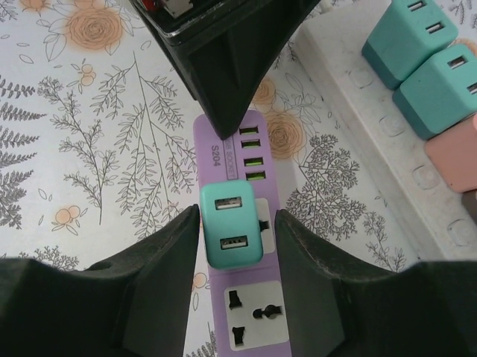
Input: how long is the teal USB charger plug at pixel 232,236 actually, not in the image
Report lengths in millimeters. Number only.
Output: 39
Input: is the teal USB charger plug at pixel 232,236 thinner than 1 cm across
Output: No.
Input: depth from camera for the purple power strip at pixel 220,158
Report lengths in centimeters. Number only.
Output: 18.8
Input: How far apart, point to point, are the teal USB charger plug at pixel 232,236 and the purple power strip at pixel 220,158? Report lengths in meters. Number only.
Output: 0.069
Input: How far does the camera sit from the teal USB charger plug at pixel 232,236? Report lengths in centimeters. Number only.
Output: 13.1
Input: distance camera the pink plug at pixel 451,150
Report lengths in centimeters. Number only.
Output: 18.3
